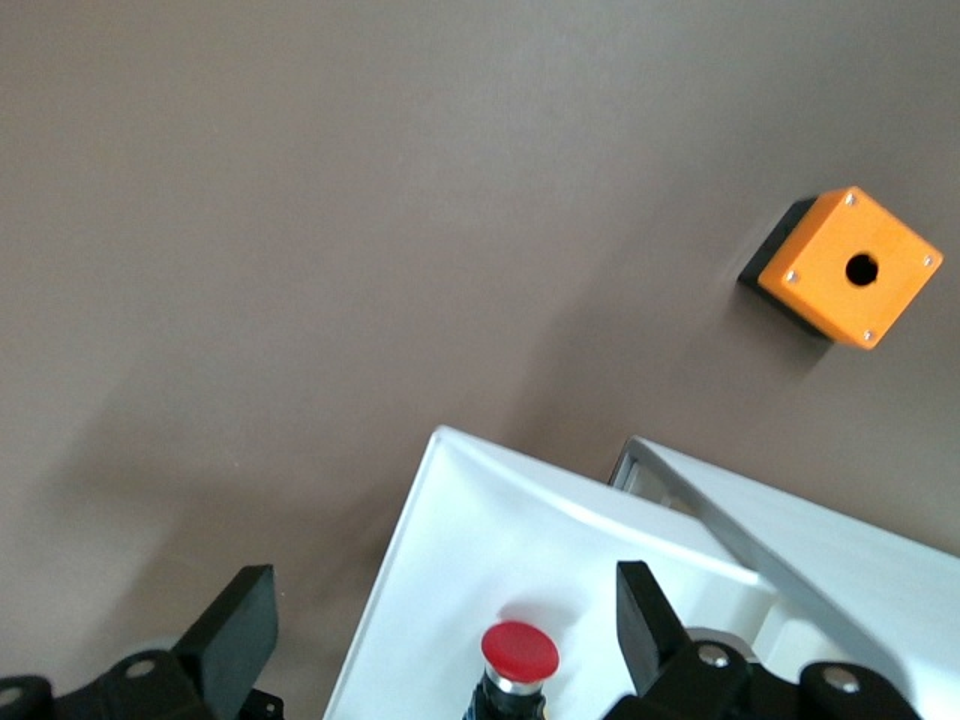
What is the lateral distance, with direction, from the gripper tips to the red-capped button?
Right by 3.0 centimetres

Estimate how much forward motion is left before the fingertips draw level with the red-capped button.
10.1 centimetres

